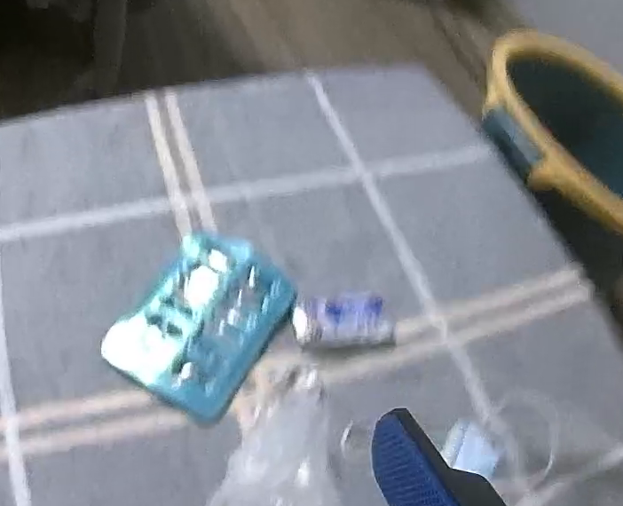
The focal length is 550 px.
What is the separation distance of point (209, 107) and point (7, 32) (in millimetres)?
611

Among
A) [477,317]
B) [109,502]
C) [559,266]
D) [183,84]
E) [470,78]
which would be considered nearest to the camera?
[109,502]

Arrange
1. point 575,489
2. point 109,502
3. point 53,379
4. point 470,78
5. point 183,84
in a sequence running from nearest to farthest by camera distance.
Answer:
1. point 109,502
2. point 53,379
3. point 575,489
4. point 183,84
5. point 470,78

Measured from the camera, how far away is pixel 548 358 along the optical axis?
1.071 feet

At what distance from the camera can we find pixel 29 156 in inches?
12.74

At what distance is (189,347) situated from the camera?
0.881ft

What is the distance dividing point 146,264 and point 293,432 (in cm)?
13.1

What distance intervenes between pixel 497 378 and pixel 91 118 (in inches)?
12.51

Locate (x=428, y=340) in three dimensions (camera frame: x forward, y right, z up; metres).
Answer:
(0.315, 0.070, -0.050)

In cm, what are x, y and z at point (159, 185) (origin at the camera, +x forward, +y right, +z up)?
(33.5, -9.5, 4.4)

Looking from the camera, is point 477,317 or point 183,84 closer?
point 477,317

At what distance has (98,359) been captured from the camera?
261 mm

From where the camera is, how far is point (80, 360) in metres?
0.257

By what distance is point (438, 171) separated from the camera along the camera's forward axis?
40.0cm

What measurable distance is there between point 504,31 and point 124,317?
1082 mm

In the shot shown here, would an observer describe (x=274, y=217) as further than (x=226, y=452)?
Yes

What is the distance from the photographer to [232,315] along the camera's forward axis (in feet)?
0.938

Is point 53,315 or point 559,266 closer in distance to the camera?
point 53,315

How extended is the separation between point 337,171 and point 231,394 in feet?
0.581

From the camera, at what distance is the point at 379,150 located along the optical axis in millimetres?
399

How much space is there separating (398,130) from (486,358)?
0.188 meters

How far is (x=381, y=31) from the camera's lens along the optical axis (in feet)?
3.187

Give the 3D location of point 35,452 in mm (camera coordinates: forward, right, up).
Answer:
(223, -127, -96)
